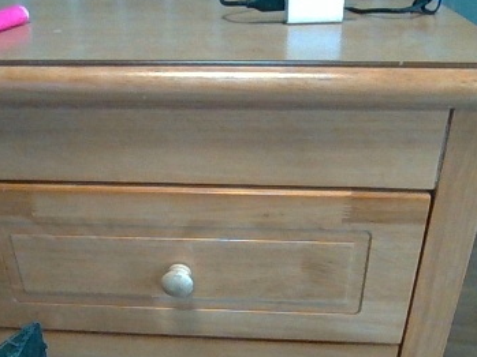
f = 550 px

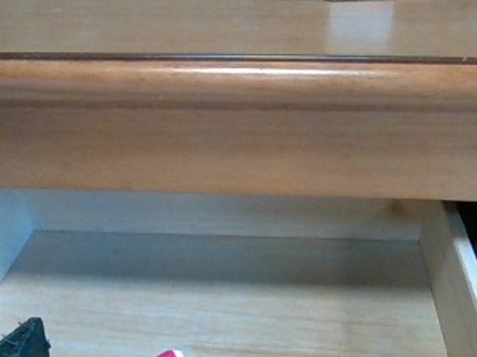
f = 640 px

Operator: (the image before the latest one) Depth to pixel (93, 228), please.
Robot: ~423 mm
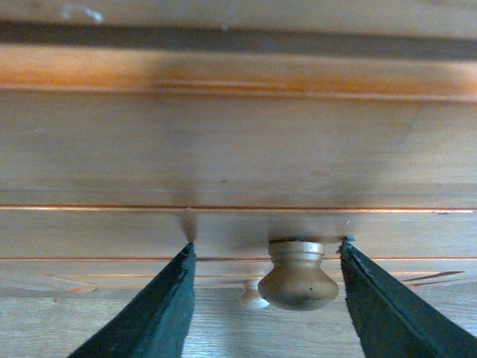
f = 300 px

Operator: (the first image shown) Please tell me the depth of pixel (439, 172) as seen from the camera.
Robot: ~390 mm
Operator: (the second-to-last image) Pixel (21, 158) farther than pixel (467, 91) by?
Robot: ~60 mm
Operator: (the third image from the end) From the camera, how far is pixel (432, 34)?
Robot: ~429 mm
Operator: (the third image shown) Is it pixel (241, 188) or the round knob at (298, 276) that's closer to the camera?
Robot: pixel (241, 188)
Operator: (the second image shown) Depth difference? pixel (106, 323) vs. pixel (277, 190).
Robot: ~70 mm
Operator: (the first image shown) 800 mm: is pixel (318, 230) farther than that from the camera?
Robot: no
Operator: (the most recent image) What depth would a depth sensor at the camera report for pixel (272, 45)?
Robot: ~36 mm
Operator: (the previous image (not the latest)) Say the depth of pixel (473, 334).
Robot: ~367 mm
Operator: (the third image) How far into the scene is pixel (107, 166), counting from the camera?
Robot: ~57 mm
